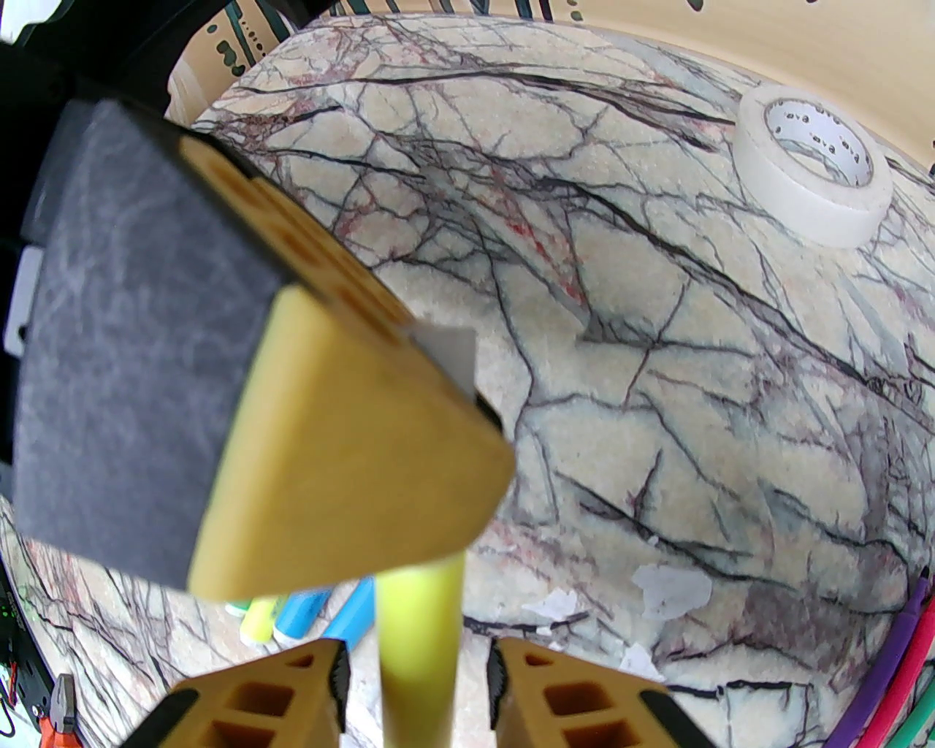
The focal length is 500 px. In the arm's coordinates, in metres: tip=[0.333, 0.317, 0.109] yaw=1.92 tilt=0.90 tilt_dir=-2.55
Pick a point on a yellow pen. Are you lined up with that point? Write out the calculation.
Yellow pen: pixel (419, 657)
Going straight down, the gripper lands at: (432, 622)
Offset right in the picture ≈ 0.000 m
Offset up in the picture ≈ -0.005 m
Picture right, in the arm's axes = (cos(yaw), sin(yaw)) = (cos(1.92), sin(1.92)) = (-0.342, 0.940)
Picture up, in the arm's axes = (-sin(yaw), cos(yaw)) = (-0.940, -0.342)
Move = offset right × picture right + offset up × picture up = 0.000 × (-0.342, 0.940) + (-0.005) × (-0.940, -0.342) = (0.005, 0.002) m
Target = tip + move = (0.333, 0.317) + (0.005, 0.002) = (0.338, 0.319) m
Distance to move = √(0.005² + 0.002²) = 0.005 m
Lined up (within 0.02 m)? 0.005 < 0.02, so yes
